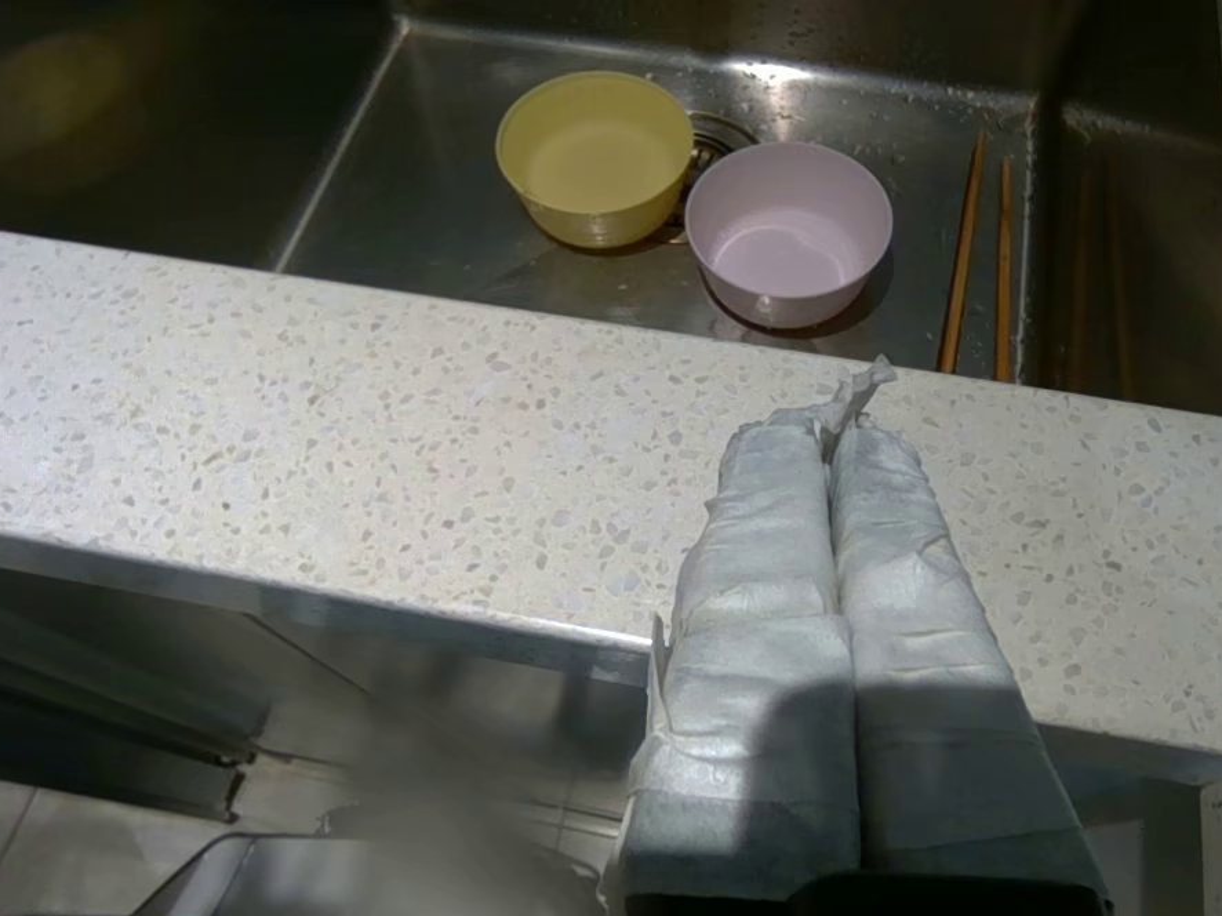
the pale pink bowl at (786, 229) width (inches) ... 4.7
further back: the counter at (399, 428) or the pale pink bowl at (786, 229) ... pale pink bowl
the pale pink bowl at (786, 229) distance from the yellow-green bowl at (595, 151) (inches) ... 5.3
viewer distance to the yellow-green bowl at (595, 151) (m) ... 0.567
